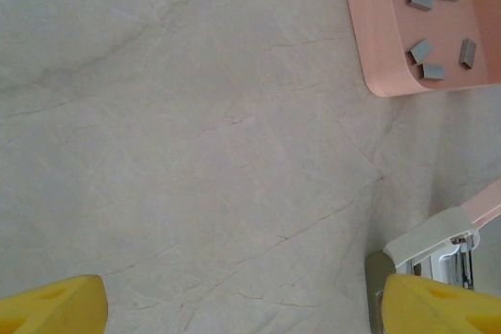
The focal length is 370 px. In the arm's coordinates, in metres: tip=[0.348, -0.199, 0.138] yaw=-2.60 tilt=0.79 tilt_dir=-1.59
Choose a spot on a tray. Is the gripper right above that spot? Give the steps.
Tray: at (371, 39)
Going straight down, the gripper lands at: (137, 259)
Offset right in the picture ≈ 0.154 m
Offset up in the picture ≈ 0.149 m
Picture right, in the arm's axes = (cos(yaw), sin(yaw)) = (cos(-2.60), sin(-2.60)) = (-0.857, -0.516)
Picture up, in the arm's axes = (-sin(yaw), cos(yaw)) = (0.516, -0.857)
Move = offset right × picture right + offset up × picture up = 0.154 × (-0.857, -0.516) + 0.149 × (0.516, -0.857) = (-0.055, -0.207) m
Target = tip + move = (0.348, -0.199) + (-0.055, -0.207) = (0.293, -0.406) m
Length of the move = √((-0.055)² + (-0.207)²) = 0.214 m
Lined up (within 0.02 m)? 0.214 ≥ 0.02, so no
